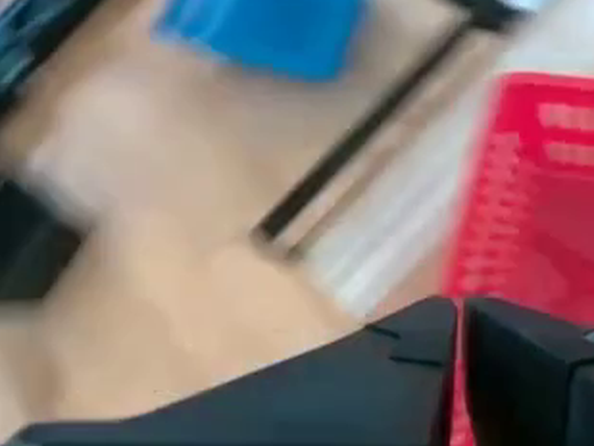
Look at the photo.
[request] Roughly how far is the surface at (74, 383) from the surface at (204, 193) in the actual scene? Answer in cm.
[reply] 18.4
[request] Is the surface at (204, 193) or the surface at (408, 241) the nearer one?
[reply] surface at (408, 241)
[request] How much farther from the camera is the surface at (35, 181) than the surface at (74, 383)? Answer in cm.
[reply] 9.6
